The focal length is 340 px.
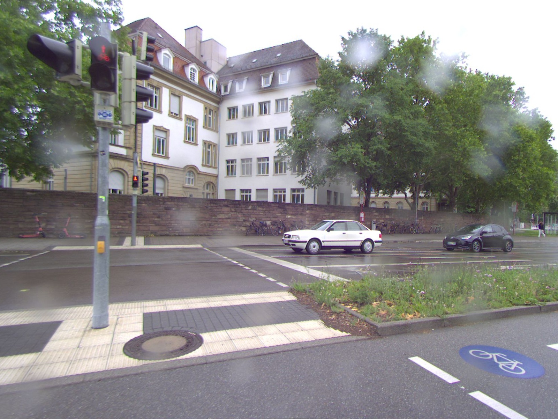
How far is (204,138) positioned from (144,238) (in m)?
25.3

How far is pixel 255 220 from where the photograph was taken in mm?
23464

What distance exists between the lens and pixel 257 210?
23555 millimetres

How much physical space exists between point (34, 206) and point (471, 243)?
21990 mm

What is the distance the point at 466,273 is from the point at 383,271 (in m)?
1.82

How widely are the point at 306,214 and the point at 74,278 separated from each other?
14942mm

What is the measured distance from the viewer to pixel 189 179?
39702 mm

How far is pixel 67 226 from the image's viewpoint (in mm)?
18193

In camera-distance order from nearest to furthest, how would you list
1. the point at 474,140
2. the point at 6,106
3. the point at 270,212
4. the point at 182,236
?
the point at 6,106
the point at 182,236
the point at 270,212
the point at 474,140

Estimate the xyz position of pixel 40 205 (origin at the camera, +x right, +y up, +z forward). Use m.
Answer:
(-11.82, 0.19, 17.77)

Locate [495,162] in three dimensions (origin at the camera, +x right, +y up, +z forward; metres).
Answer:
(20.87, 4.35, 32.11)

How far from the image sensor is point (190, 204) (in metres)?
21.3

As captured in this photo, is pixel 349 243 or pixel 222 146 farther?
pixel 222 146

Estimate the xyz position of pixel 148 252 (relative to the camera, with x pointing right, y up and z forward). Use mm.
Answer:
(-4683, -1494, 12569)

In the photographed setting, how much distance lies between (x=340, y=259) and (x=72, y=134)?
16186mm

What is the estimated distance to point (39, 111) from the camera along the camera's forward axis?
15.4m

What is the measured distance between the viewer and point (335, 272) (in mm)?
14007

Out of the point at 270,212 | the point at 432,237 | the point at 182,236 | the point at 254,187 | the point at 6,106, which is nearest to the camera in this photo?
the point at 6,106

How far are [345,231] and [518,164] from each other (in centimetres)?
2794

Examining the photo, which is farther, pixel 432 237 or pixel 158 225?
pixel 432 237

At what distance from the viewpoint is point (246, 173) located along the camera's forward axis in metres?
40.6

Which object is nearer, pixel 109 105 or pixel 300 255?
pixel 109 105

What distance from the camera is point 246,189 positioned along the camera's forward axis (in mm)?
45359
